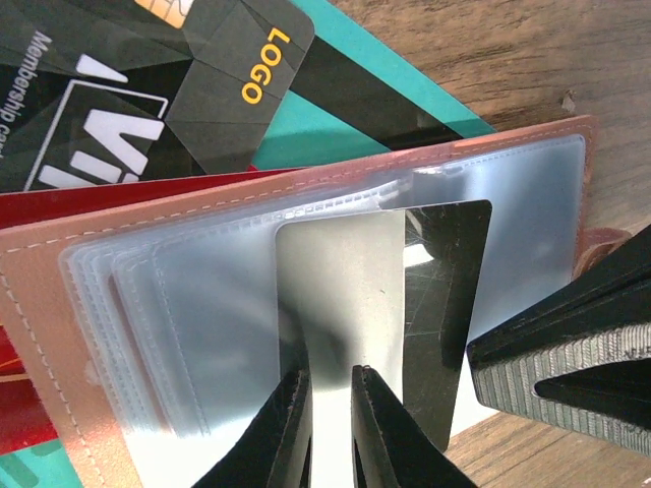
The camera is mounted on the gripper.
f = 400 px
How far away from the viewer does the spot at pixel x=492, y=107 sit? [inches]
~4.1 inches.

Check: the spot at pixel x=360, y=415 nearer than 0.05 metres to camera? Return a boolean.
False

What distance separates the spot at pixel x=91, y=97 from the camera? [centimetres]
~6.9 centimetres.

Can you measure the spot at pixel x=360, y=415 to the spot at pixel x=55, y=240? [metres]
~0.065 metres.

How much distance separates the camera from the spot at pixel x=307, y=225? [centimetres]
~8.0 centimetres.

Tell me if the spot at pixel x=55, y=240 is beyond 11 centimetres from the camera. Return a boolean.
False

